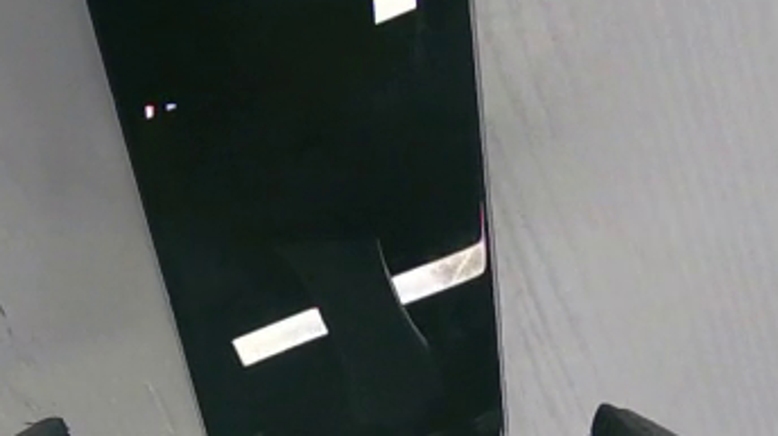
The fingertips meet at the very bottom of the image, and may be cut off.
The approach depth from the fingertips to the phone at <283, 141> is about 6 cm.
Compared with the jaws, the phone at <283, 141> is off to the left.
